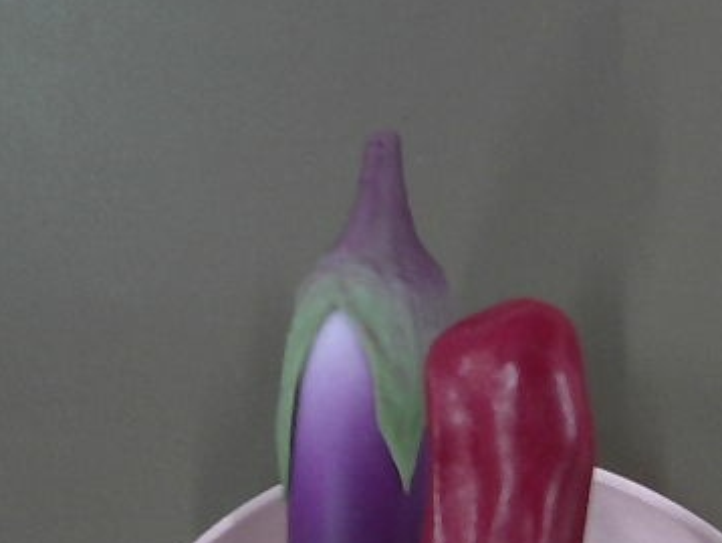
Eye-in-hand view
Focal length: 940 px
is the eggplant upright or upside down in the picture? it's upright in the picture, with its stem pointing up.
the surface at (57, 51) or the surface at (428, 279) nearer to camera The surface at (428, 279) sits closer.
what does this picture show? an eggplant and a glossy red pepper-like item side by side with a pale round dish or bowl, against a grey background.
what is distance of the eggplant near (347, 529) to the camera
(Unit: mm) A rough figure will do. I'd say 188 mm.
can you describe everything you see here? a purple eggplant with a green and purple cap stands next to a shiny red pepper-like item. both are in front of a pale pinkish round dish or bowl whose rim shows at the bottom. the background is a plain dull grey surface.
